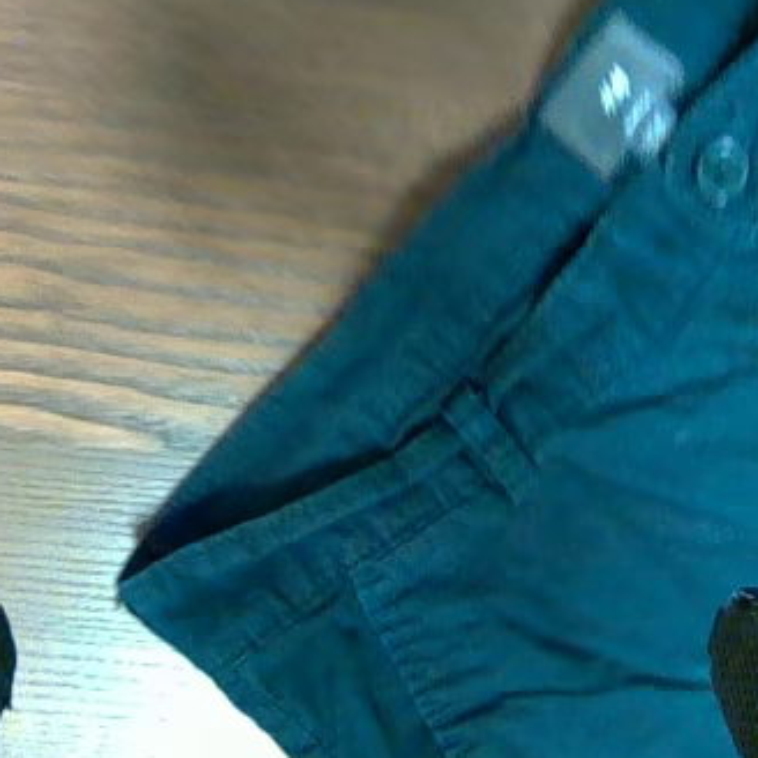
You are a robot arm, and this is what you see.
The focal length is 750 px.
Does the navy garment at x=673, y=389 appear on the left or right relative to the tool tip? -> right
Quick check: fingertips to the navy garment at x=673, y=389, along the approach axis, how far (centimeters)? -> 14.7 cm
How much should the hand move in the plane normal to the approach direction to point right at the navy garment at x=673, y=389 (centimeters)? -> right: 10.2 cm, then down: 4.2 cm
